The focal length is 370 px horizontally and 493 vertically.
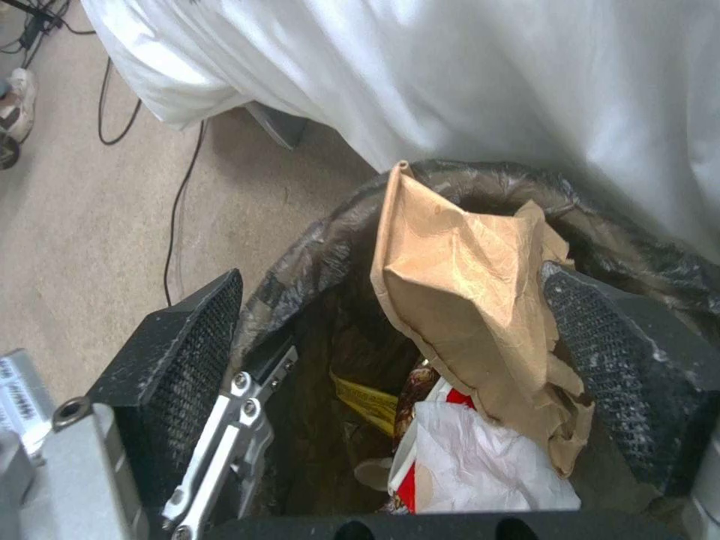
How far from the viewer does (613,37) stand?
12.6cm

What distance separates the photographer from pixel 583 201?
0.536 ft

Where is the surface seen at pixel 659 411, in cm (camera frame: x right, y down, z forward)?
(6.3, 2.2, 7.6)

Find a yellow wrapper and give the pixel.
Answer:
[367,402]

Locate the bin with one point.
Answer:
(315, 247)

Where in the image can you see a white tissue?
(488, 464)

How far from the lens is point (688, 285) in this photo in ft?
0.481

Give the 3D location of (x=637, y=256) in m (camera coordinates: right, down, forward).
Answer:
(0.118, -0.005, 0.156)

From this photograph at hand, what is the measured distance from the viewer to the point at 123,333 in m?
0.898

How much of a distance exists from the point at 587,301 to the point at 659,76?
0.240 ft

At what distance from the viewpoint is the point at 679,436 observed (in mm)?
72

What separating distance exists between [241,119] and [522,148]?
79.8 cm

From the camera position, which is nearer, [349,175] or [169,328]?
[169,328]

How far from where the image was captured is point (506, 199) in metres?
0.175

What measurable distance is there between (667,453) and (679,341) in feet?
0.059

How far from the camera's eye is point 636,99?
13.1 centimetres

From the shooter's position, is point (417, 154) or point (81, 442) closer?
point (81, 442)

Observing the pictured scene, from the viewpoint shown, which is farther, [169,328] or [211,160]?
[211,160]

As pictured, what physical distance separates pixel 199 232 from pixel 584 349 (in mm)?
873

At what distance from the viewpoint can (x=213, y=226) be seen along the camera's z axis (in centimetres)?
83.4
